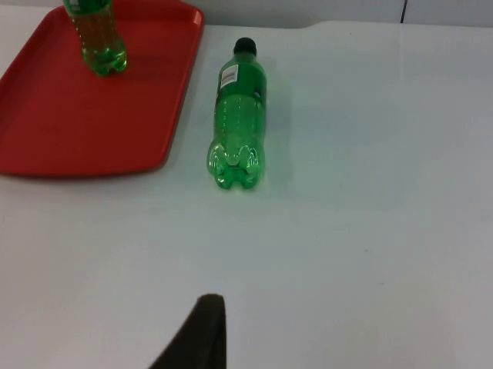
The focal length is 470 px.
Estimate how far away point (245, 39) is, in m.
0.62
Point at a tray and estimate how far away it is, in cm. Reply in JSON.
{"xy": [72, 122], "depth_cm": 59.5}
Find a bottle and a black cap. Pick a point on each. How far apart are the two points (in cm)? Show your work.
Bottle: at (235, 157), depth ~ 48.0 cm
Black cap: at (245, 45), depth ~ 61.4 cm
Difference across the image ~ 15.8 cm
Depth difference = 61.4 - 48.0 = 13.4 cm
Straight-line distance = sqrt(difference across the image**2 + depth difference**2) = sqrt(15.8**2 + 13.4**2) = 20.7 cm
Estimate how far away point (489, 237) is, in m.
0.45
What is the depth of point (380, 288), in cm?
42.5
